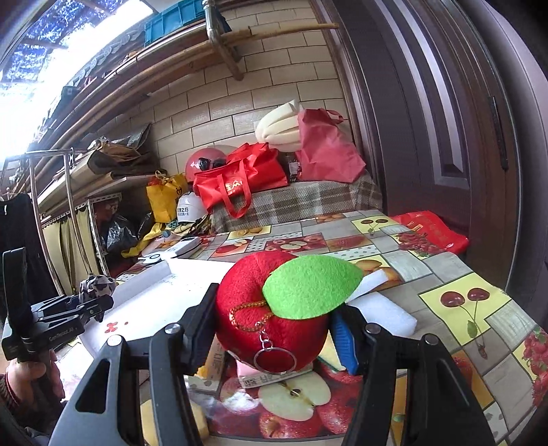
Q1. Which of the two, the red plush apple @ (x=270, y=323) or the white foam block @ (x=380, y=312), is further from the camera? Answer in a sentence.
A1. When the red plush apple @ (x=270, y=323) and the white foam block @ (x=380, y=312) are compared by camera distance, the farther is the white foam block.

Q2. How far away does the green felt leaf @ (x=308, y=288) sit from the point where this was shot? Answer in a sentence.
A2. Relative to the camera, the green felt leaf @ (x=308, y=288) sits at a depth of 8.7 cm.

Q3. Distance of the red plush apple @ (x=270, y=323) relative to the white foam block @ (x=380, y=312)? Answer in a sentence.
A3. distance from the white foam block @ (x=380, y=312) to the red plush apple @ (x=270, y=323) is roughly 19.1 cm

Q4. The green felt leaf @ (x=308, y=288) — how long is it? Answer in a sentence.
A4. Physically, the green felt leaf @ (x=308, y=288) is about 4.2 cm in length.

